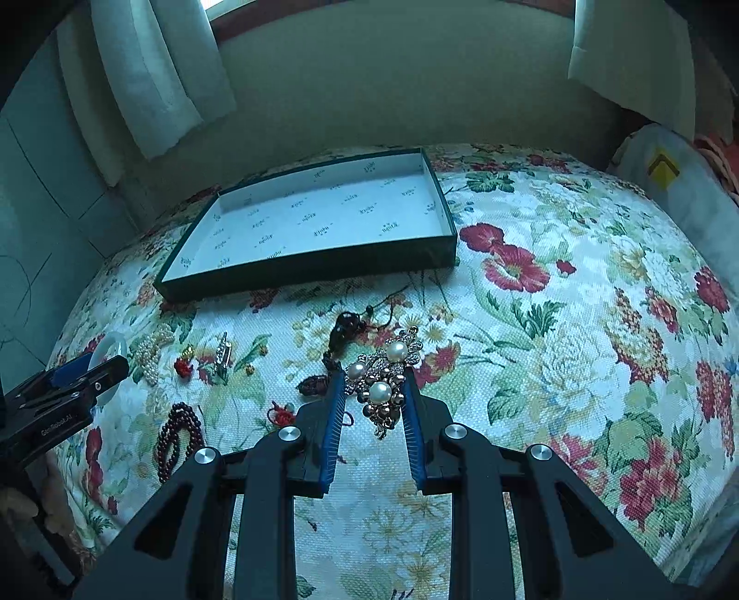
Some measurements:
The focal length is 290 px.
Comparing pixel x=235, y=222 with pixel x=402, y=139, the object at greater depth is pixel x=402, y=139.
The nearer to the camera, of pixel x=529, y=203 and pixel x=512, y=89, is pixel x=529, y=203.
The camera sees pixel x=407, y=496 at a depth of 136 millimeters.
